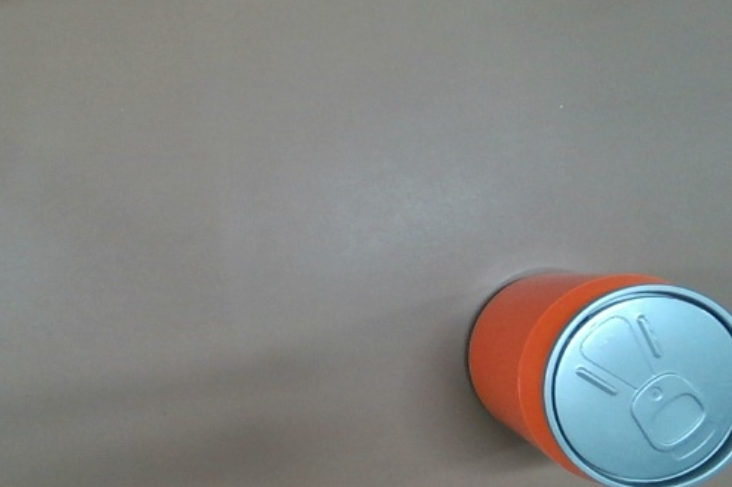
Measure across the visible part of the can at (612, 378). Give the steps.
True size ≈ 16.6 cm
Opposite edges: (578, 474), (650, 275)
Apparent size = √((650 - 578)² + (474 - 275)²) = 212 px
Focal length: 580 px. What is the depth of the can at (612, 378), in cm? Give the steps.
Depth = focal length × true size / apparent size = 580 × 16.6 / 212 = 45.4 cm
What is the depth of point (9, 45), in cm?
63.6
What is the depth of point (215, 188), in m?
0.638
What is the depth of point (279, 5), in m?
0.621
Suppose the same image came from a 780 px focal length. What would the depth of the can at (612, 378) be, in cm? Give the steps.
Depth = focal length × true size / apparent size = 780 × 16.6 / 212 = 61.1 cm
